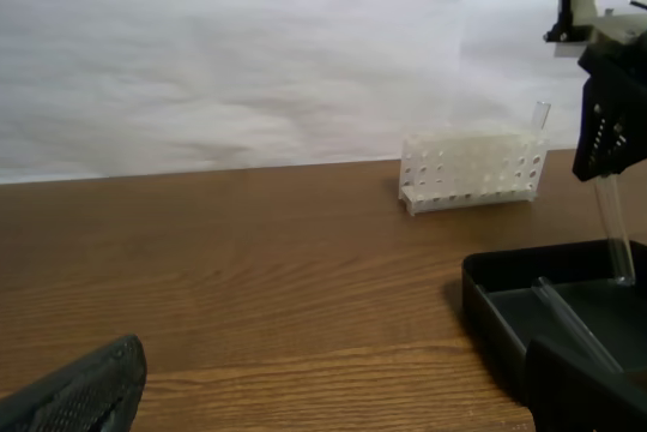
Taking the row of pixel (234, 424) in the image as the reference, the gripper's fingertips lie above it.
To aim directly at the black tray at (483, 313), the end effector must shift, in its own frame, down.
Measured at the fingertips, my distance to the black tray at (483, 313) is 251 millimetres.
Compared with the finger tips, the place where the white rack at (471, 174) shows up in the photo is higher.
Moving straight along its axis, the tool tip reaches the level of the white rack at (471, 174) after 393 millimetres.
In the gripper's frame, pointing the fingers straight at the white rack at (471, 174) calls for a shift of 149 millimetres to the right and 94 millimetres down.
